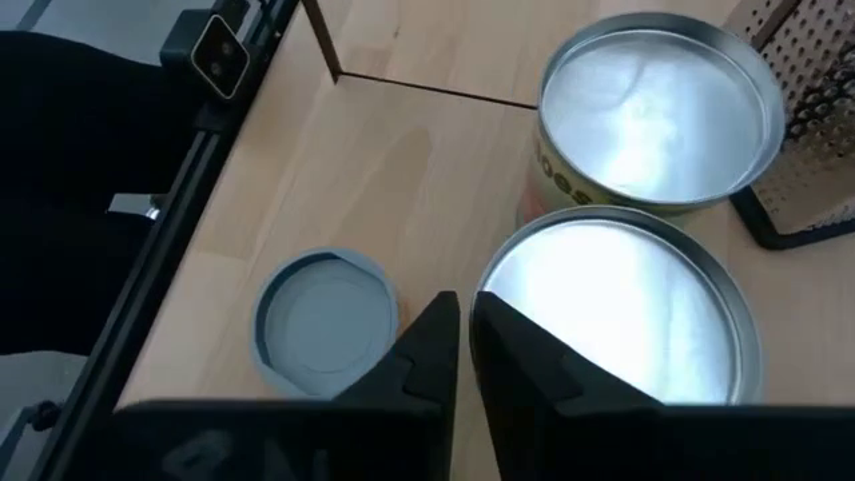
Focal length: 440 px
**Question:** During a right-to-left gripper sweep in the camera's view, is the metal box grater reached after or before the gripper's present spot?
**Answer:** before

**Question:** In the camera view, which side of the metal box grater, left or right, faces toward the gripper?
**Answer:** left

